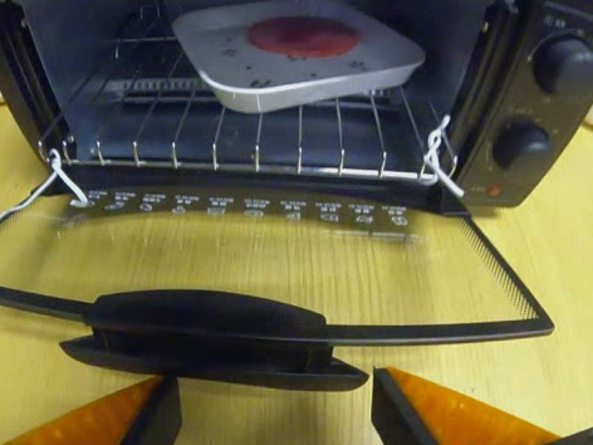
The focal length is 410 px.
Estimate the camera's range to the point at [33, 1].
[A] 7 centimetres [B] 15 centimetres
[B]
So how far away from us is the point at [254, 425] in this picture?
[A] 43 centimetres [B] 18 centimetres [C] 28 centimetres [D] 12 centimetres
[B]
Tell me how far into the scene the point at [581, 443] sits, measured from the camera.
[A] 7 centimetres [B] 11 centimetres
[A]
